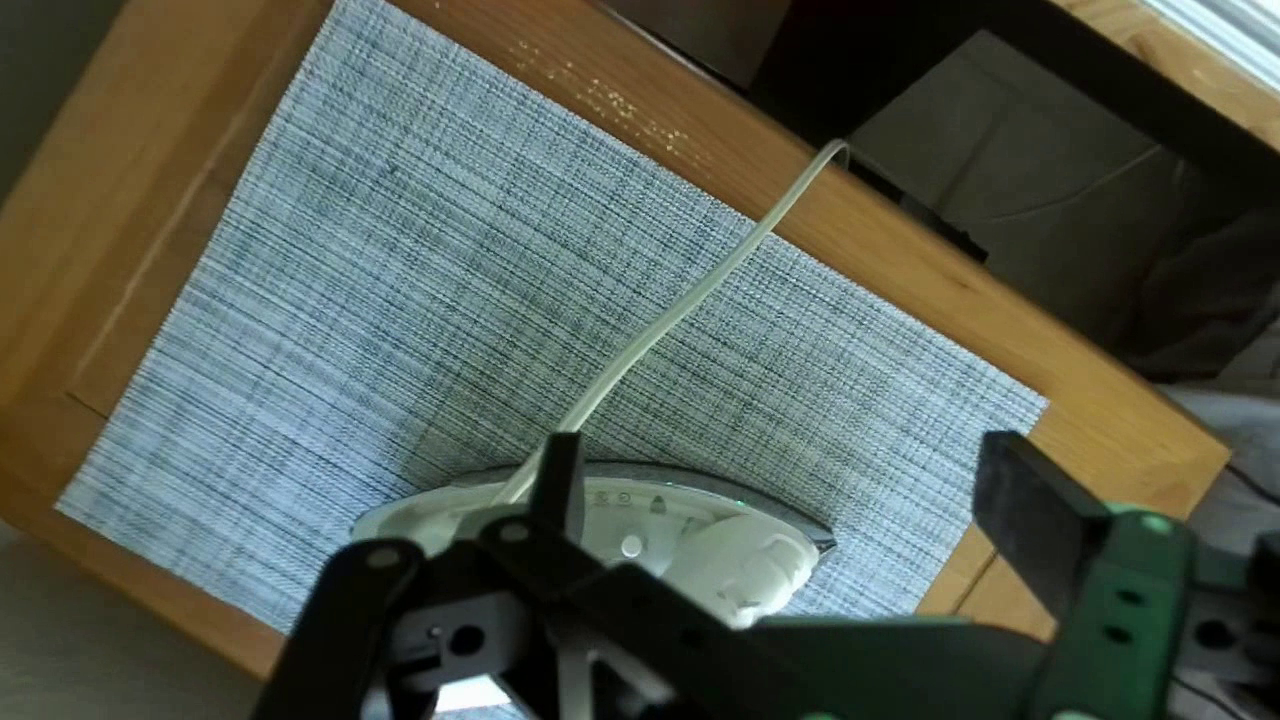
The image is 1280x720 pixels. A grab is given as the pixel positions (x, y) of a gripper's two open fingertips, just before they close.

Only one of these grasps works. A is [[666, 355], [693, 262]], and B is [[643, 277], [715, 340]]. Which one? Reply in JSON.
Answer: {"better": "B", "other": "slips"}

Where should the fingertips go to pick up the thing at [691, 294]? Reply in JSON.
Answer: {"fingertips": [[647, 296], [695, 335]]}

